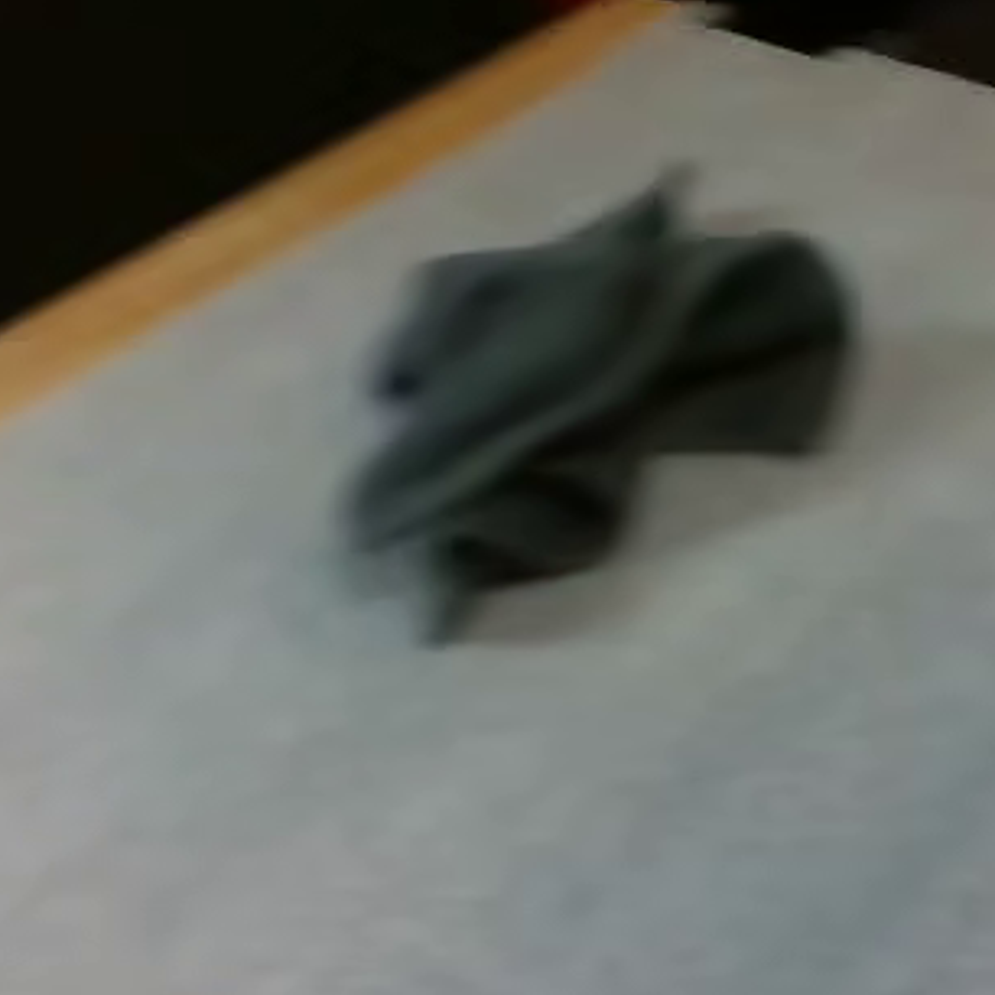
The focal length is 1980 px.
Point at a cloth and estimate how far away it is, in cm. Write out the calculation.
Location: (599, 349)
Opposite edges: (359, 492), (822, 255)
Span in the image = √((822 − 359)² + (492 − 255)²) = 520 px
True span ≈ 16.9 cm
Distance = focal length × true span ÷ span in the image = 1980 × 16.9 ÷ 520 = 64.3 cm
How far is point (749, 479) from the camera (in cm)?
61.8
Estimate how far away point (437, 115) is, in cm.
80.6
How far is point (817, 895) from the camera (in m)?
0.495
